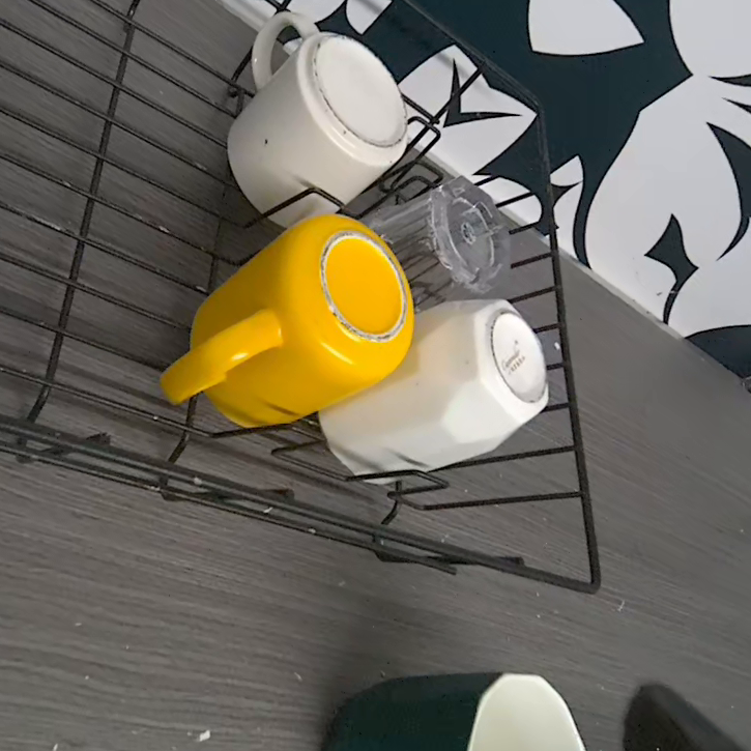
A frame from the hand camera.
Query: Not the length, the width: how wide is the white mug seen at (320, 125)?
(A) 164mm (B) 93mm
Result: (B) 93mm
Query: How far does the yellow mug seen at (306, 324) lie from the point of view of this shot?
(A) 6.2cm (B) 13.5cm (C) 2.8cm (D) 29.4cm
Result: (D) 29.4cm
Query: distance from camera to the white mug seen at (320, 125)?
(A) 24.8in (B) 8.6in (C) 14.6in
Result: (C) 14.6in
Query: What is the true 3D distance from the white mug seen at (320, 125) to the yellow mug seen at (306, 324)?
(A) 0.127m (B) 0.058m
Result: (A) 0.127m
